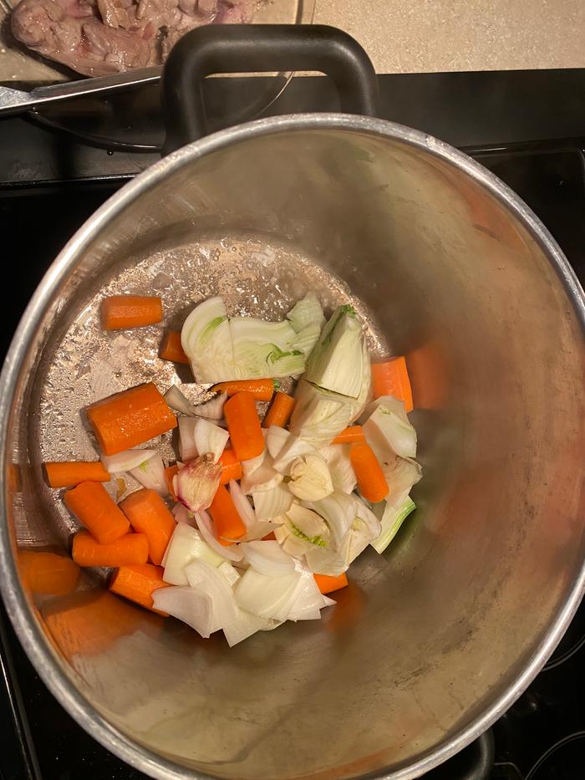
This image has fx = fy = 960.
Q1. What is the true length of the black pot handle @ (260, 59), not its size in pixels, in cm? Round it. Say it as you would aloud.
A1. ten centimetres

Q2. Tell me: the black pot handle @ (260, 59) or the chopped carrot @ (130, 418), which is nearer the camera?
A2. the black pot handle

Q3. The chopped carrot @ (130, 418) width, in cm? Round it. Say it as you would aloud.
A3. three centimetres

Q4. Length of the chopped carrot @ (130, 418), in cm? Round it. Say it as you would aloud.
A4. five centimetres

